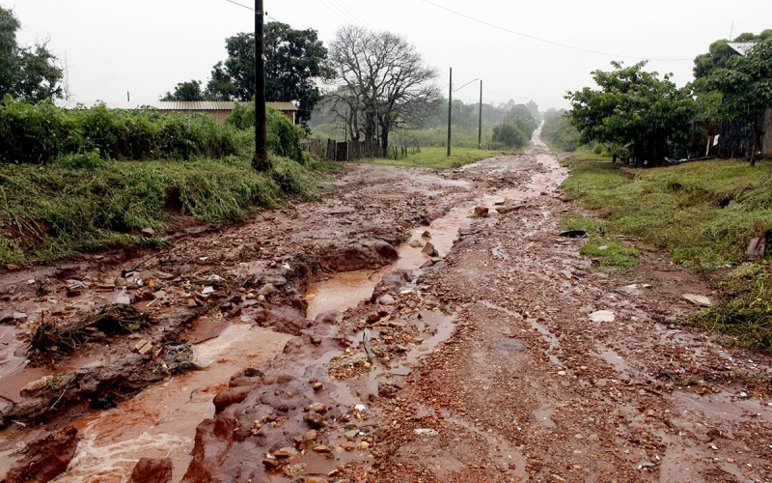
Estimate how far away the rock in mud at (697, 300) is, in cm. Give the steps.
Edges: (681, 297), (712, 303)
Real size: about 36.0 cm
Size in the image = sqrt((712 - 681)^2 + (303 - 297)^2) = 32 px
Focal length: about 490 px
Distance = focal length * real size / size in the image = 490 * 36.0 / 32 = 551.2 cm
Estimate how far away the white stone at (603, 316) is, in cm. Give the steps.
Edges: (588, 316), (615, 315)
Real size: about 29.7 cm
Size in the image = sqrt((615 - 588)^2 + (316 - 315)^2) = 27 px
Distance = focal length * real size / size in the image = 490 * 29.7 / 27 = 539.0 cm
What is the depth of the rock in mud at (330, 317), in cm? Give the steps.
Edges: (316, 317), (342, 317)
Real size: about 30.9 cm
Size in the image = 342 - 316 = 26 px
Distance = focal length * real size / size in the image = 490 * 30.9 / 26 = 582.3 cm
